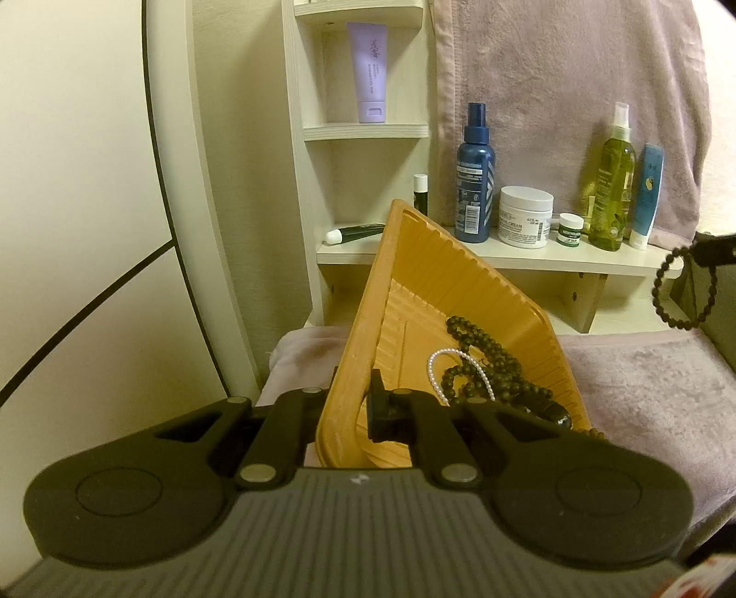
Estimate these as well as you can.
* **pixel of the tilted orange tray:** (x=460, y=276)
